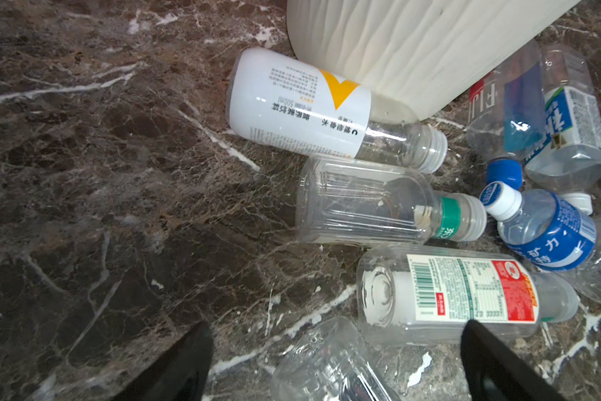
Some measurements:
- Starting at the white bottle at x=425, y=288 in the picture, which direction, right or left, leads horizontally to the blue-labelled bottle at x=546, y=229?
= right
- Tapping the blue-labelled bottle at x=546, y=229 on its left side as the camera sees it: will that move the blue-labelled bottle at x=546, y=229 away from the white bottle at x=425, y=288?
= yes
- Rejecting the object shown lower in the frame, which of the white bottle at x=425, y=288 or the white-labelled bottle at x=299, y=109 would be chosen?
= the white-labelled bottle
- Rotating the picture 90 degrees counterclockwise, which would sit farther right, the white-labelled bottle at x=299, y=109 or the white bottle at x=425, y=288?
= the white bottle
